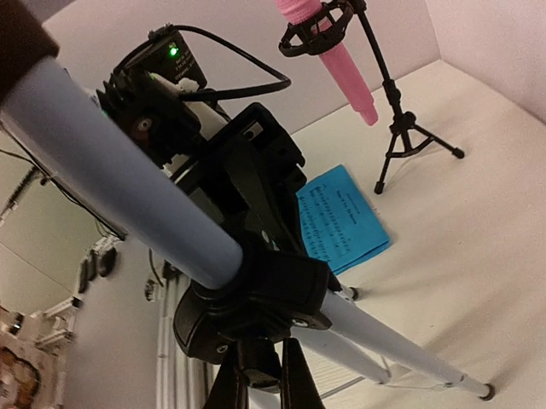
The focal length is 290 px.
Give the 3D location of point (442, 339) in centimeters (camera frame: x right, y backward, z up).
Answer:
(21.0, -28.3, -16.1)

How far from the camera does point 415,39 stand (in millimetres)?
589

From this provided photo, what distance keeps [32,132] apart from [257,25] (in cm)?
61.4

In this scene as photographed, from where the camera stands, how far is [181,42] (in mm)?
194

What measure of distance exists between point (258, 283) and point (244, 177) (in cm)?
8.5

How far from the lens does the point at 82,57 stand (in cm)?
51.3

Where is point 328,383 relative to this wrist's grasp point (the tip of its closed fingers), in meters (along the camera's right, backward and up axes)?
(0.080, -0.230, -0.178)

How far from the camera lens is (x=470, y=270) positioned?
1.025 ft

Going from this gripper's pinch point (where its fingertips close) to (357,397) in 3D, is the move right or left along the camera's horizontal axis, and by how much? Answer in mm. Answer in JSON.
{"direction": "right", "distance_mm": 110}

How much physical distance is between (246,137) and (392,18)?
625 millimetres

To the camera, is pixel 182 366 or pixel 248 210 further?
pixel 182 366

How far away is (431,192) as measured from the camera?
418mm

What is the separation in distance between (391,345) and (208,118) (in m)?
0.18

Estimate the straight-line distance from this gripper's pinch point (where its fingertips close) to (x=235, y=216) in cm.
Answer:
7.3

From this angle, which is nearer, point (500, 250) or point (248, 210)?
point (248, 210)

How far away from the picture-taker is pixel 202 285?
90mm

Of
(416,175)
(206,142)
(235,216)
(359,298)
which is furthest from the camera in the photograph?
(416,175)

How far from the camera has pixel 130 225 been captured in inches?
2.62

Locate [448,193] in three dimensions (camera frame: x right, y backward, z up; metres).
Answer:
(0.282, -0.398, 0.017)

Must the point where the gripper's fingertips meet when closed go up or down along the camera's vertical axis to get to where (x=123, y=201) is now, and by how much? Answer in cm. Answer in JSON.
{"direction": "up", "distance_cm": 5.3}

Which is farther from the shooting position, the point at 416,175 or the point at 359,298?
the point at 416,175

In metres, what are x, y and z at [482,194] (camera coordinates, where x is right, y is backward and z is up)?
(0.325, -0.362, 0.016)

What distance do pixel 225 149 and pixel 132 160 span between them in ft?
0.37

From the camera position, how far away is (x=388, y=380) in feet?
0.93

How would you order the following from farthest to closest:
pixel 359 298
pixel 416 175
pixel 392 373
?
pixel 416 175, pixel 359 298, pixel 392 373

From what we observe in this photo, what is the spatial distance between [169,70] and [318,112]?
0.56m

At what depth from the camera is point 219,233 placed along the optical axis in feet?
0.28
